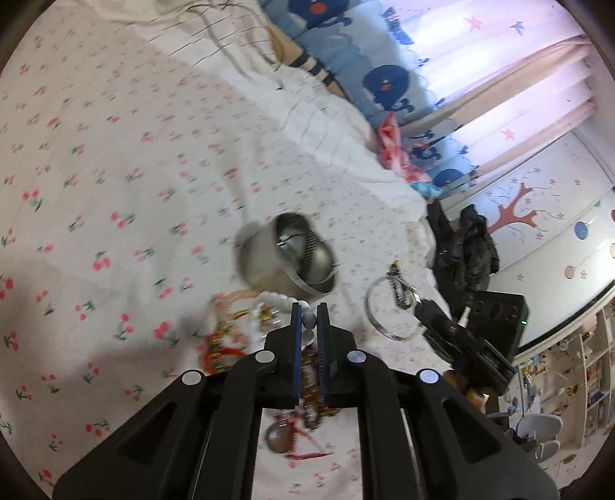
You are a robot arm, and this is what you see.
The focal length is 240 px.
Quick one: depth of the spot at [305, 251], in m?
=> The camera is 0.279 m from the spot at [305, 251].
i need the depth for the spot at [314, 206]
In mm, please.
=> It's about 365 mm away.
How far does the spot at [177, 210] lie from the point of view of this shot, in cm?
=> The depth is 16.4 cm.
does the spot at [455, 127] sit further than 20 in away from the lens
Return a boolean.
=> true
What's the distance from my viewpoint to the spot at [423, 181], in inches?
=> About 41.2 in.
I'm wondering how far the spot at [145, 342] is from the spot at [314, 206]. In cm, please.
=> roughly 30.3 cm
